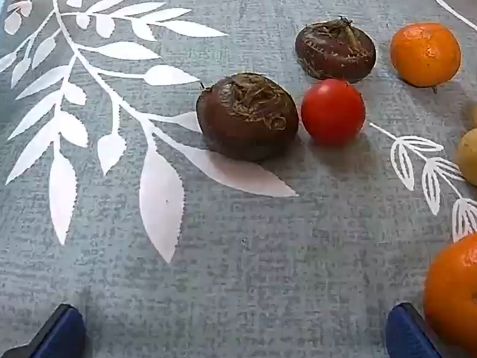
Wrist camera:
Which has the shorter real-world length, the dark brown fruit at 247,116 or the red tomato at 332,108?
Answer: the red tomato
As the camera sees it, how much left or right, up or down, and forward or back does the dark brown fruit at 247,116 need to travel to get to the red tomato at 332,108?
Answer: right by 3.4 centimeters, then up by 0.5 centimeters, then forward by 0.3 centimeters
